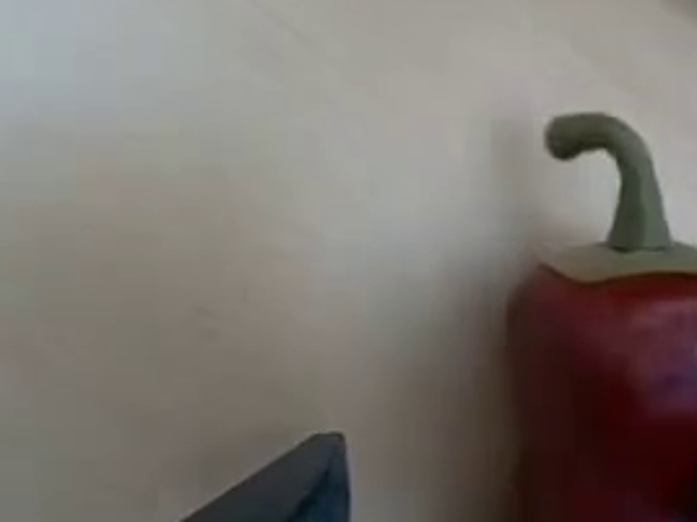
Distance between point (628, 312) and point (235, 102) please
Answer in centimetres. About 5.8 cm
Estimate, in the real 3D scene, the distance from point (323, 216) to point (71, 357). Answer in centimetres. About 3.8 cm
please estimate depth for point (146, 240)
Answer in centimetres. About 11.4 cm
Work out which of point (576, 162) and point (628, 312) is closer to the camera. Point (628, 312)
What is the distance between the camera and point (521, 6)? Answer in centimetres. About 12.3 cm
